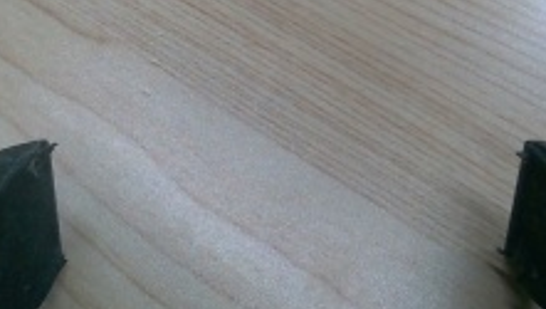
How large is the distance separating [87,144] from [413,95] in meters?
0.070

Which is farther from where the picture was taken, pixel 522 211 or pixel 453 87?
pixel 453 87

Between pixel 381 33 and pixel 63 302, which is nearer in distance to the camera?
pixel 63 302

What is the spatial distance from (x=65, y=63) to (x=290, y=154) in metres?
0.054

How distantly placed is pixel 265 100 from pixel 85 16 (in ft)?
0.157

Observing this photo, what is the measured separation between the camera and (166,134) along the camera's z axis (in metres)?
0.110

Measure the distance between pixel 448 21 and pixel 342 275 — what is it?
6.7 centimetres

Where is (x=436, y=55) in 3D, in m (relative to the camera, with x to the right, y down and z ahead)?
(0.037, -0.022, 0.123)

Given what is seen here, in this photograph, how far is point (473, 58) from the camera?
0.123m

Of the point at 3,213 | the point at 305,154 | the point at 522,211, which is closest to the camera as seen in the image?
the point at 3,213

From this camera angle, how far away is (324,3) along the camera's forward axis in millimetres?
128

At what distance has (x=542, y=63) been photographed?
0.405 ft

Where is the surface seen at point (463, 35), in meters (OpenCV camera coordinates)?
(0.044, -0.027, 0.126)

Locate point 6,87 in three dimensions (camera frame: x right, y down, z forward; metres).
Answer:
(-0.058, -0.015, 0.113)

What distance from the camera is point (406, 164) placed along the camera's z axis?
0.361 feet

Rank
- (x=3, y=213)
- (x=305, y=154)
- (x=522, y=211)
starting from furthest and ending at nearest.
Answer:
(x=305, y=154), (x=522, y=211), (x=3, y=213)

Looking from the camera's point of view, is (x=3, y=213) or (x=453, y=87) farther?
(x=453, y=87)

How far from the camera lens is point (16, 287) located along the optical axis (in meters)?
0.071

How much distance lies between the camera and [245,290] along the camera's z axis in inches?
3.81

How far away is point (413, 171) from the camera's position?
0.109 m

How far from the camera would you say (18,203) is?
7.0 cm

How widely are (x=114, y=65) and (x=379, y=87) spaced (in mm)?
58
